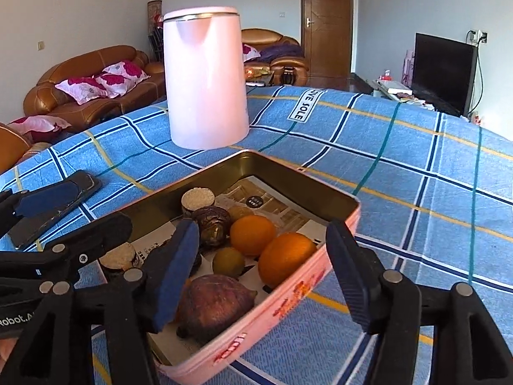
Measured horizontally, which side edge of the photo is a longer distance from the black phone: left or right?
Right.

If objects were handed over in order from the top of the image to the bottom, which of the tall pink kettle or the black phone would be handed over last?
The black phone.

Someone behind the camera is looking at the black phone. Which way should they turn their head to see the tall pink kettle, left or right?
Right.

